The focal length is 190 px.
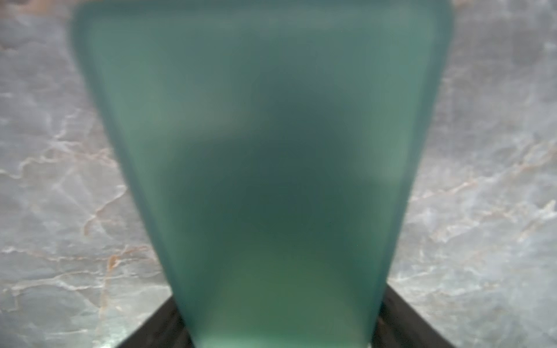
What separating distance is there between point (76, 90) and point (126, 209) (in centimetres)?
4.2

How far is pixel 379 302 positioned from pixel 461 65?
80 millimetres

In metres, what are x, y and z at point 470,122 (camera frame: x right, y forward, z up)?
(0.067, 0.069, 0.016)

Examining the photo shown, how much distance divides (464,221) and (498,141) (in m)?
0.035

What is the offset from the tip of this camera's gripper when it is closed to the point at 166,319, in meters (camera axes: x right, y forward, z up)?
(-0.039, -0.028, 0.003)

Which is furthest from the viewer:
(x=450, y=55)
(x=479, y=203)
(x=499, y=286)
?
(x=499, y=286)

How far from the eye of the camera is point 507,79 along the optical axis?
0.064 metres

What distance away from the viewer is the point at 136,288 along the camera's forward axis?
98mm

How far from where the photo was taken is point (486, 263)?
98 mm

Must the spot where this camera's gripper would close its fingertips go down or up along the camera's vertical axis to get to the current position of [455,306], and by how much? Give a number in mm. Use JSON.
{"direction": "down", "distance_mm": 22}

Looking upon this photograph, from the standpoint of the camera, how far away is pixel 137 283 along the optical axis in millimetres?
97

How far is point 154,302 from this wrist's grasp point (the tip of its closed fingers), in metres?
0.069

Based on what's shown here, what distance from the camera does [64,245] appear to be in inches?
3.38

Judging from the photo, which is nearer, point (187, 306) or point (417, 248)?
point (187, 306)

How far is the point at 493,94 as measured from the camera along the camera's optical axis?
66 mm

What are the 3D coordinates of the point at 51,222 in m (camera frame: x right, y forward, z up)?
(-0.095, 0.081, -0.020)

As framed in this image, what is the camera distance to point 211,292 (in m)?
0.065

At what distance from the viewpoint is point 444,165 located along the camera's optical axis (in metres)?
0.075

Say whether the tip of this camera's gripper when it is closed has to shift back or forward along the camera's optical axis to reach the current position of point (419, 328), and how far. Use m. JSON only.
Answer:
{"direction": "back", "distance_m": 0.036}

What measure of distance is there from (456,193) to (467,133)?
0.024 metres

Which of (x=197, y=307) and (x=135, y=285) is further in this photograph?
(x=135, y=285)

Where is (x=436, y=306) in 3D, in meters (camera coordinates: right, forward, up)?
(0.089, 0.112, -0.072)

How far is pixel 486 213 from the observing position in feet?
0.281

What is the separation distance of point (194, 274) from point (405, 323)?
0.068 metres

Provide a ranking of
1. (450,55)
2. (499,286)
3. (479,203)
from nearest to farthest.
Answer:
1. (450,55)
2. (479,203)
3. (499,286)

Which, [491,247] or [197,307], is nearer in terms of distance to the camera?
[197,307]

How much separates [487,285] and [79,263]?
8.15 inches
